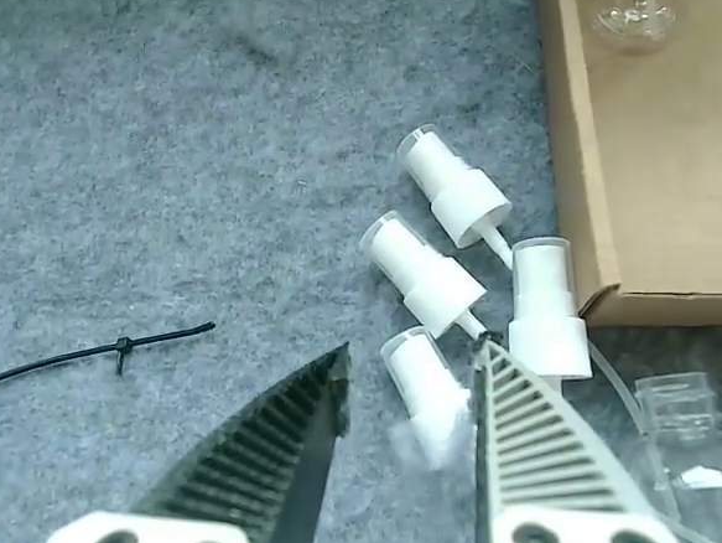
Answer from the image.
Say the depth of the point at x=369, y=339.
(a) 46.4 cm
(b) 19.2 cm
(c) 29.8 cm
b
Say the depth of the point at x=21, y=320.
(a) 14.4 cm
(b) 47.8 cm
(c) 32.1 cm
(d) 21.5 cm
d
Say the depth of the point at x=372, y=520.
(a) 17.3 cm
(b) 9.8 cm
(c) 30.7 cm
a
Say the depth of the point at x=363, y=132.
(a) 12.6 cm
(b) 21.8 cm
b
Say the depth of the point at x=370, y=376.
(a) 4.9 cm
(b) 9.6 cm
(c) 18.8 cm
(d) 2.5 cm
c
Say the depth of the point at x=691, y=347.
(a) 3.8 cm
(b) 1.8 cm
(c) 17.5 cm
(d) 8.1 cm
c
